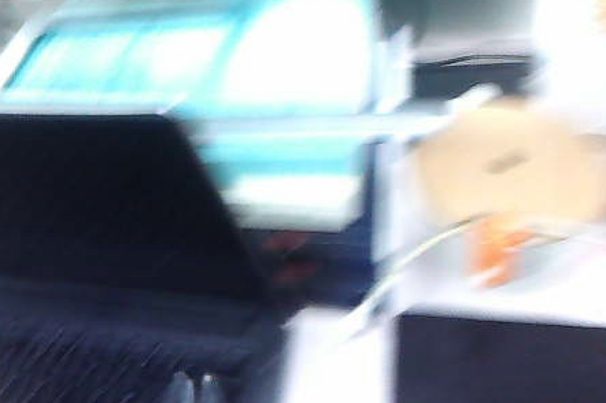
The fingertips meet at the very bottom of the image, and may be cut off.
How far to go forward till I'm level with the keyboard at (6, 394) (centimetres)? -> Roughly 17.2 cm.
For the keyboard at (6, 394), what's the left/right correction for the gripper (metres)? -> Approximately 0.143 m left.
